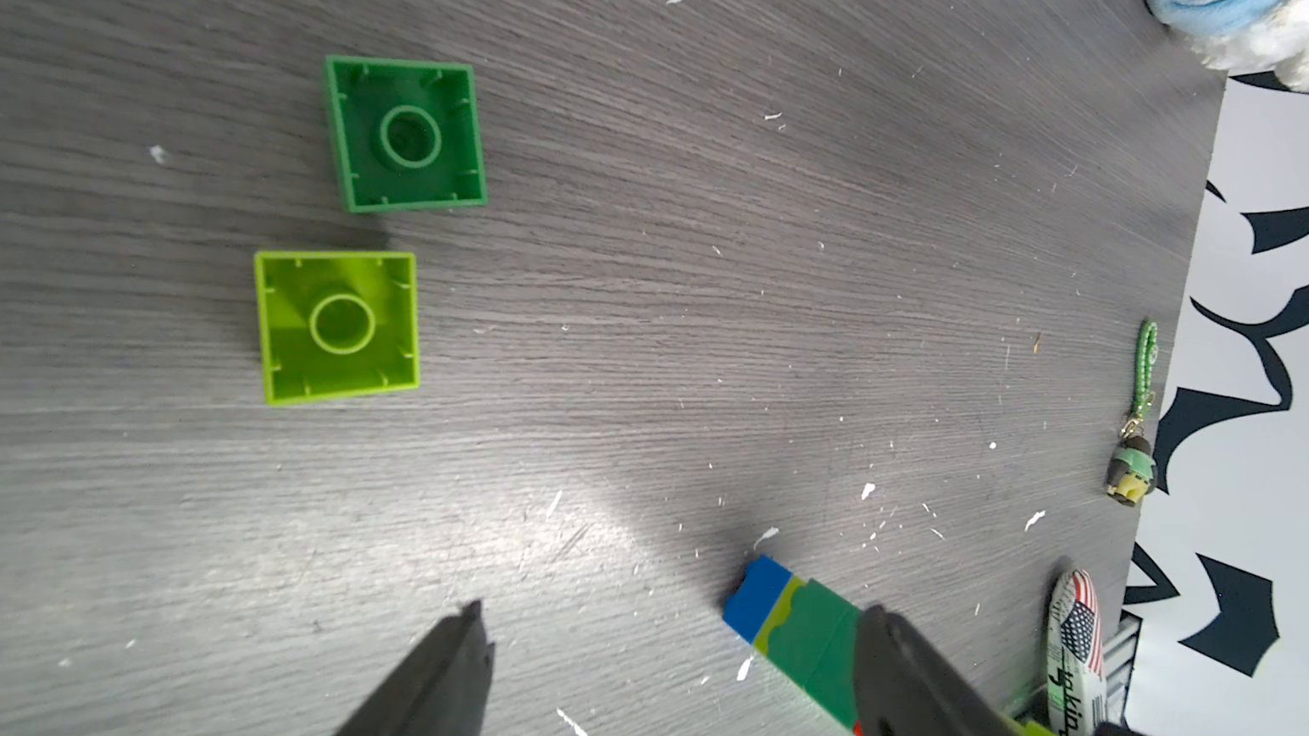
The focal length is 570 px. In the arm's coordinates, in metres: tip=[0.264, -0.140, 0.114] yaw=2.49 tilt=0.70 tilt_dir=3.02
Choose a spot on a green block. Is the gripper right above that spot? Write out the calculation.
Green block: pixel (405, 133)
Going straight down, the gripper lands at: (471, 467)
Error right in the picture ≈ -0.017 m
Error up in the picture ≈ 0.089 m
Picture right, in the arm's axes = (cos(yaw), sin(yaw)) = (cos(2.49), sin(2.49)) = (-0.795, 0.606)
Picture up, in the arm's axes = (-sin(yaw), cos(yaw)) = (-0.606, -0.795)
Move = error right * picture right + error up * picture up = -0.017 * (-0.795, 0.606) + 0.089 * (-0.606, -0.795) = (-0.040, -0.081) m
Target = tip + move = (0.264, -0.140) + (-0.040, -0.081) = (0.224, -0.221) m
Distance to move = sqrt((-0.040)^2 + (-0.081)^2) = 0.090 m
Lined up (within 0.02 m)? 0.090 >= 0.02, so no
